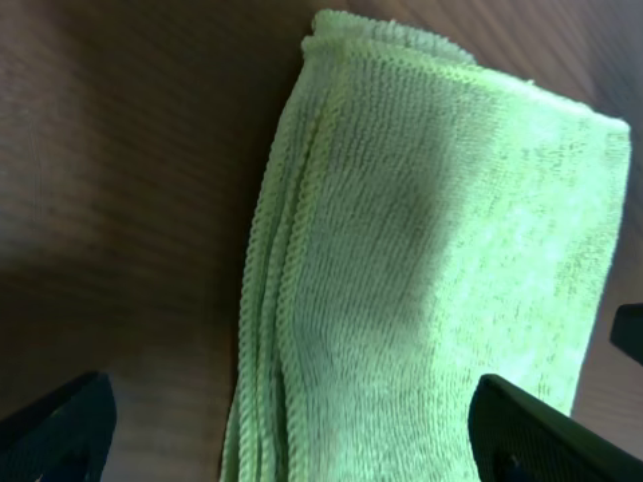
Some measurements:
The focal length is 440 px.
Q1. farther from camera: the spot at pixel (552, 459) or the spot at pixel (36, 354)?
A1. The spot at pixel (36, 354).

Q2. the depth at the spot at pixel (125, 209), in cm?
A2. 10.6 cm.

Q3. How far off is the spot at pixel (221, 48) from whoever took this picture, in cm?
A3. 12.0 cm.

